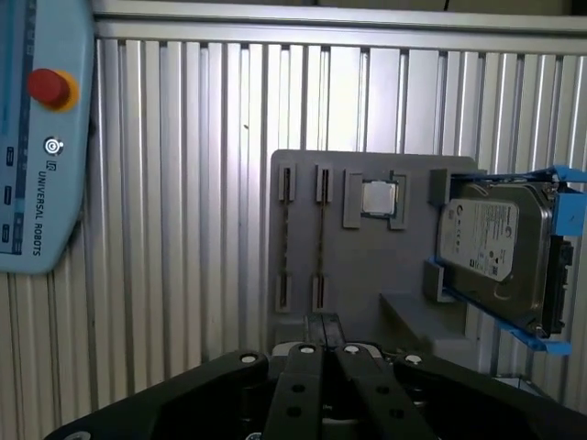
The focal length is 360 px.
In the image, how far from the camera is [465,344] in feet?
0.797

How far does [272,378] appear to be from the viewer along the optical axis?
0.107 m

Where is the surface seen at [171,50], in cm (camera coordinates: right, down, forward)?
(-12.0, -17.0, 35.3)

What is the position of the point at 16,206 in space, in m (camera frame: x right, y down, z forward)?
(-0.263, -0.017, 0.339)

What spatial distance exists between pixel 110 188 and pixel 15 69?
0.423 ft

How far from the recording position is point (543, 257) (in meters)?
0.227

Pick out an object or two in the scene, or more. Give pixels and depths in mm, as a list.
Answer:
- table [183,229]: 373 mm
- processor chip [378,197]: 357 mm
- ram [320,237]: 366 mm

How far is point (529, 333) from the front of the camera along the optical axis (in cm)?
24.2

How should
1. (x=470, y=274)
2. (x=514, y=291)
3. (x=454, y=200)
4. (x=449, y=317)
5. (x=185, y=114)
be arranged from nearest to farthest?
1. (x=514, y=291)
2. (x=470, y=274)
3. (x=454, y=200)
4. (x=185, y=114)
5. (x=449, y=317)

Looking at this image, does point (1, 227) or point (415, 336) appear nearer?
point (415, 336)

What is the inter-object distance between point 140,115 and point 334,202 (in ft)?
0.693

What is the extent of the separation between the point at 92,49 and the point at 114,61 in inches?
1.04

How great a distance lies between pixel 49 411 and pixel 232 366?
0.417 meters

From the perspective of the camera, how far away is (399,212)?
0.359 meters

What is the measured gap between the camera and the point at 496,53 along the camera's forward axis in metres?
0.360

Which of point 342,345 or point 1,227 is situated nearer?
point 342,345

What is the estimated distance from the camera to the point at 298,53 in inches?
14.00

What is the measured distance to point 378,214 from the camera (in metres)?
0.362
